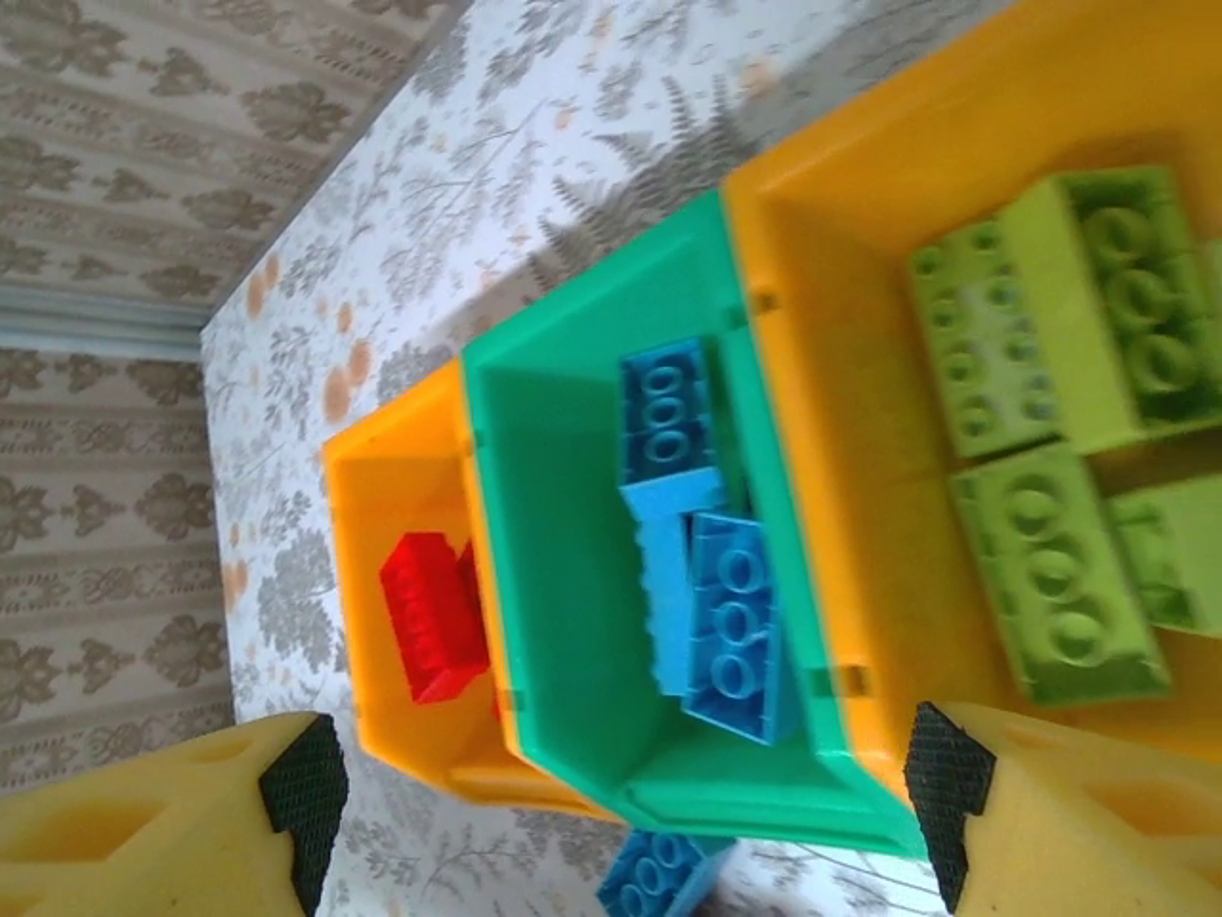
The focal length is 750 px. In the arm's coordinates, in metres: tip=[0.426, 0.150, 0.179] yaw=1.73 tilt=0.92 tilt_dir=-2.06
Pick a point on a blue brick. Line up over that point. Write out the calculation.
Blue brick: at (663, 874)
Spot straight below the gripper: (1014, 612)
Error right in the picture ≈ -0.129 m
Error up in the picture ≈ -0.108 m
Picture right, in the arm's axes = (cos(yaw), sin(yaw)) = (cos(1.73), sin(1.73)) = (-0.159, 0.987)
Picture up, in the arm's axes = (-sin(yaw), cos(yaw)) = (-0.987, -0.159)
Move = error right × picture right + error up × picture up = -0.129 × (-0.159, 0.987) + (-0.108) × (-0.987, -0.159) = (0.127, -0.110) m
Target = tip + move = (0.426, 0.150) + (0.127, -0.110) = (0.553, 0.040) m
Length of the move = √(0.127² + (-0.110)²) = 0.168 m
Lined up before the move (within 0.02 m)? 0.168 ≥ 0.02, so no
